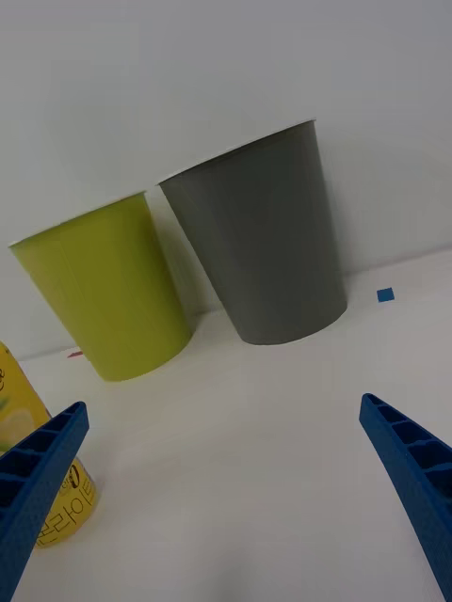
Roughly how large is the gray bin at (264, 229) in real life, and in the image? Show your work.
Real size ≈ 22.7 cm
Opposite edges: (235, 150), (309, 334)
Size in pixels = √((309 − 235)² + (334 − 150)²) = 198 px
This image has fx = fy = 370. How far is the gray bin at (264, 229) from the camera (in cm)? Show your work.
Depth = focal length × real size / size in pixels = 370 × 22.7 / 198 = 42.4 cm
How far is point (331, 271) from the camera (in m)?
0.45
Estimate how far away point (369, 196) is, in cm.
53.3
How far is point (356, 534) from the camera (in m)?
0.21
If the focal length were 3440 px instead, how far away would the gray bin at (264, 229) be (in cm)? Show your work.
Depth = focal length × real size / size in pixels = 3440 × 22.7 / 198 = 394.4 cm
